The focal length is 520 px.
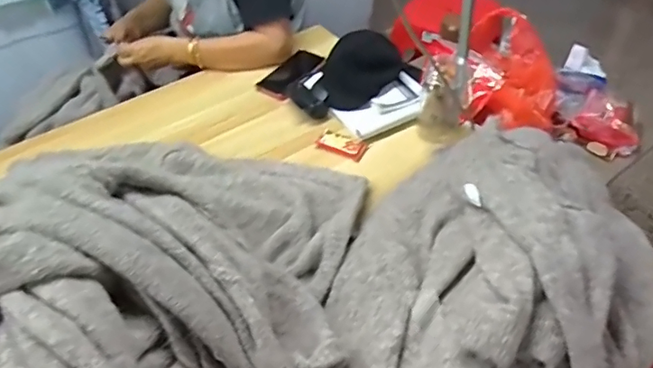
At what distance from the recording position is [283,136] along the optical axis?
3.369 ft

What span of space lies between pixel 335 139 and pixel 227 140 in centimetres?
21.1

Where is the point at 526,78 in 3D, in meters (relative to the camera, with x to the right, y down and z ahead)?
(0.458, -0.241, 1.160)

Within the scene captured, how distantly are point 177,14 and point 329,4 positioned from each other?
0.575 metres

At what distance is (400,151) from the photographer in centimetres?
100.1

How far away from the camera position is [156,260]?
2.027 ft

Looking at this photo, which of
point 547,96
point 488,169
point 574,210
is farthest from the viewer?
point 547,96

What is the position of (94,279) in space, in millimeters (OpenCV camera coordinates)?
(-248, 103, 589)

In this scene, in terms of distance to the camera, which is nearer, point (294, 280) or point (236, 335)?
point (236, 335)

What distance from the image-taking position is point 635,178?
1798mm

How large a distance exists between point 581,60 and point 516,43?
20.8cm

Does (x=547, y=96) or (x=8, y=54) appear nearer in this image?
(x=547, y=96)

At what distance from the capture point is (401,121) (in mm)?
1021

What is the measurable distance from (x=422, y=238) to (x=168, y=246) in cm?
36.5

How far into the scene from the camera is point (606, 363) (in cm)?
60.6

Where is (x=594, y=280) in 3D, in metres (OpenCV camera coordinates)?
(0.347, 0.124, 0.644)

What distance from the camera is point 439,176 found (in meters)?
0.842

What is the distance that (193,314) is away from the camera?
0.603 m

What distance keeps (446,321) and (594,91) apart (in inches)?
32.82

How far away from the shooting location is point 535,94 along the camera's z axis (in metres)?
1.151

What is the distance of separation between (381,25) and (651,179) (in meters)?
1.170

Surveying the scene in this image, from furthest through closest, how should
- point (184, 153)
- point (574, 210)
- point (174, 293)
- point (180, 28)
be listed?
point (180, 28), point (184, 153), point (574, 210), point (174, 293)

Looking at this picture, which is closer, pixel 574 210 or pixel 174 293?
pixel 174 293
